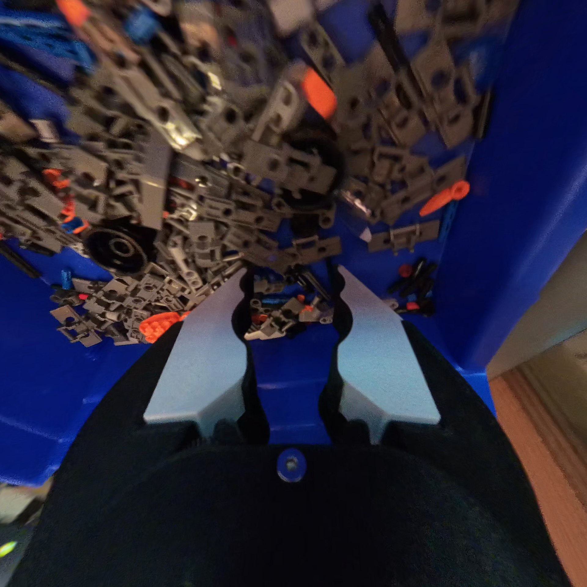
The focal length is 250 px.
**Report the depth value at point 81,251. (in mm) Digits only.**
146

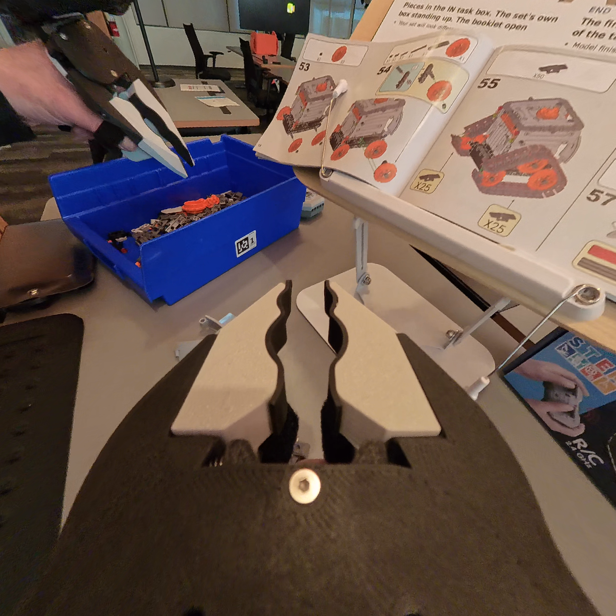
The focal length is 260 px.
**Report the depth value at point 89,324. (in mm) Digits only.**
309

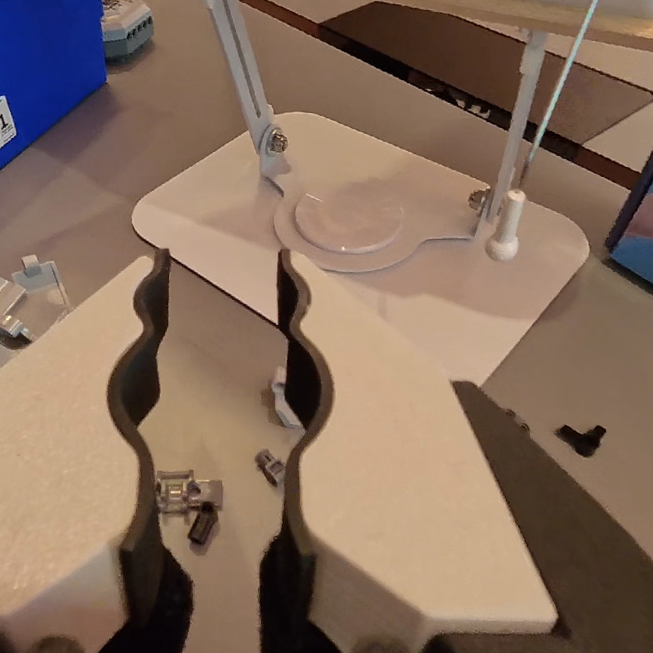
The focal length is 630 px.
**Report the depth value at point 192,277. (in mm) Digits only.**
341

